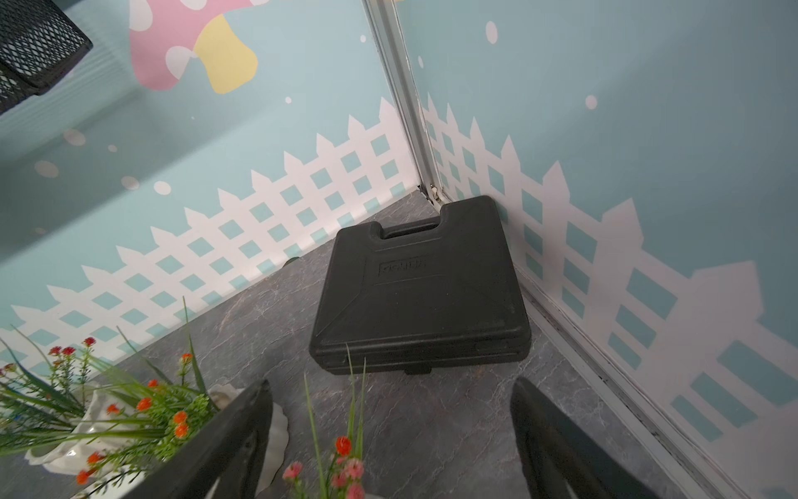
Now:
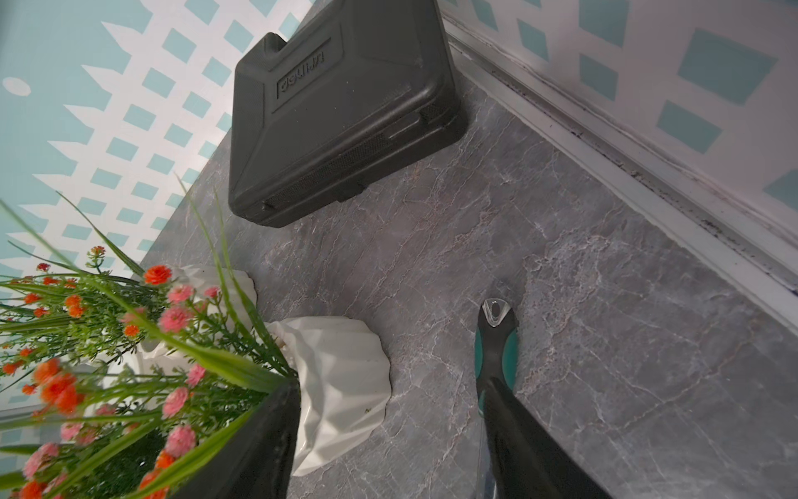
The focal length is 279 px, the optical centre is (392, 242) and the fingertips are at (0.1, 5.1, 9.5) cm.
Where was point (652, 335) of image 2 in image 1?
out of view
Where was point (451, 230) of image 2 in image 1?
[512, 440]
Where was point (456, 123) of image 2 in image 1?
[524, 351]
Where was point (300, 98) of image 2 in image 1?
[401, 286]
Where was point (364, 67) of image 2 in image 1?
[463, 290]
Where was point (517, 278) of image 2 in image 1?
out of view
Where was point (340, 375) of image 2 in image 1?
out of view
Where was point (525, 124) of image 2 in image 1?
[574, 368]
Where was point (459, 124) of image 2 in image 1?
[525, 352]
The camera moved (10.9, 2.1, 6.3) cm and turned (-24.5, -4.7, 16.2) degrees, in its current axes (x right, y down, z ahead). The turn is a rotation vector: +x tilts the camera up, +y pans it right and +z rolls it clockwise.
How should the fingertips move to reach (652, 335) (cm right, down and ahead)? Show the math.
Same point in image 1: out of view, so can't triangulate
Estimated depth ~ 14.2 cm
Right of the camera ~ 13.2 cm
Down from the camera ~ 4.5 cm
Offset = (right, down, depth) - fingertips = (13.2, 4.5, 14.2) - (0.1, 5.1, 9.5) = (13.1, -0.6, 4.7) cm
Would the fingertips close on that exact spot? no
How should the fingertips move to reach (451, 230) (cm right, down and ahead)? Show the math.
Same point in image 1: (512, 440)
Lens distortion: small
With the camera's turn undone = (512, 440) rotated by (24.5, 4.7, -16.2) degrees = (549, 264)
Disparity in x = 549 - 451 = 98 px
Pixels from centre = 549 - 392 = 157 px
Depth = (focal length * move right - pixels from centre * move ahead) / disparity = (279 * 10.9 - 157 * 6.3) / 98 = (3041.1 - 989.1) / 98 = 2052 / 98 = 20.9 cm
Right of the camera = (x - centre x) * depth / focal length = (451 - 392) * 20.9 / 279 = 4.4 cm
Down from the camera = (y - centre y) * depth / focal length = (230 - 242) * 20.9 / 279 = -0.9 cm
Offset = (right, down, depth) - fingertips = (4.4, -0.9, 20.9) - (0.1, 5.1, 9.5) = (4.3, -6.0, 11.4) cm
Would the fingertips close on that exact spot? no
